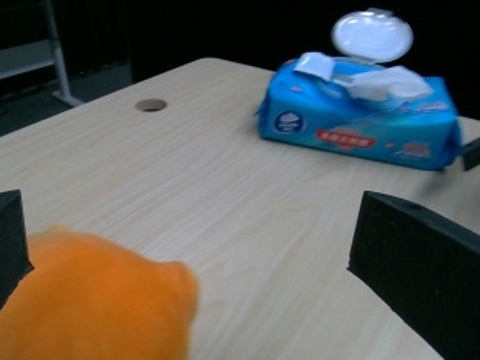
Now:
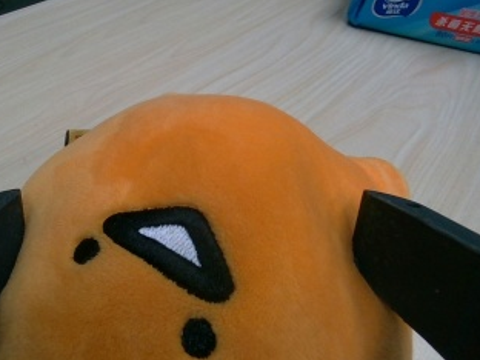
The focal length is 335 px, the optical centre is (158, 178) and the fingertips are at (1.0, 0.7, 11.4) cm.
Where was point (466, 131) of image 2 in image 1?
[339, 228]
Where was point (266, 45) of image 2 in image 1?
[189, 160]
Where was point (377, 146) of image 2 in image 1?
[264, 246]
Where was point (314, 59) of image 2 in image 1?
[226, 170]
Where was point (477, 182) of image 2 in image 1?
[339, 274]
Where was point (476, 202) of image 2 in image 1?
[334, 293]
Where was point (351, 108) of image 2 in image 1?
[249, 213]
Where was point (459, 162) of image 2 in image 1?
[328, 257]
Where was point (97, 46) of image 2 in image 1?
[51, 169]
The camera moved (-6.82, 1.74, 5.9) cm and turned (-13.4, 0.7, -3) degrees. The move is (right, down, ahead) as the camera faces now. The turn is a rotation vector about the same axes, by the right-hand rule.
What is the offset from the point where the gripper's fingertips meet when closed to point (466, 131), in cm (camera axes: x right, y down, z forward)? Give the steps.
In image 1: (339, 228)
Lens distortion: small
Without the rotation = (339, 228) rotated by (13.4, -0.7, 3) degrees = (331, 158)
Shift in x = 331 - 466 = -135 px
Pixels from centre = 331 - 158 = 173 px
Depth = (focal length × move right - pixels from centre × move ahead) / shift = (335 × (-6.82) - 173 × 5.9) / (-135) = (-2284.7 - 1020.7) / (-135) = -3305.4 / (-135) = 24.5 cm
Right of the camera ≈ 22.8 cm
Down from the camera ≈ -3.5 cm
From the fingertips = (right, down, depth) - fingertips = (22.8, -3.5, 24.5) - (1.0, 0.7, 11.4) = (21.8, -4.2, 13.1) cm
If I closed now, would that point be between the fingertips? no
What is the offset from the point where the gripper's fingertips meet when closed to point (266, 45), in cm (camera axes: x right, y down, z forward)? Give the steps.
In image 1: (189, 160)
Lens distortion: small
Without the rotation = (189, 160) rotated by (13.4, -0.7, 3) degrees = (189, 81)
Shift in x = 189 - 266 = -77 px
Pixels from centre = 189 - 158 = 31 px
Depth = (focal length × move right - pixels from centre × move ahead) / shift = (335 × (-6.82) - 31 × 5.9) / (-77) = (-2284.7 - 182.9) / (-77) = -2467.6 / (-77) = 32.0 cm
Right of the camera ≈ 10.4 cm
Down from the camera ≈ -12.8 cm
From the fingertips = (right, down, depth) - fingertips = (10.4, -12.8, 32.0) - (1.0, 0.7, 11.4) = (9.4, -13.5, 20.6) cm
If I closed now, would that point be between the fingertips? no
